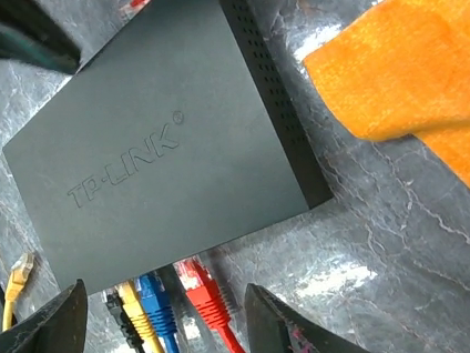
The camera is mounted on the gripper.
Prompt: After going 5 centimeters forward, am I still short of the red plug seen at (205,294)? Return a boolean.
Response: False

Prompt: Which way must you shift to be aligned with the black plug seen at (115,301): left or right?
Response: Left

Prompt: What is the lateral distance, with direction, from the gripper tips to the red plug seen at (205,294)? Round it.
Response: Right 2 centimeters

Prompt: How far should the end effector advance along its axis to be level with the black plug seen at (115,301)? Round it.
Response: 5 centimeters

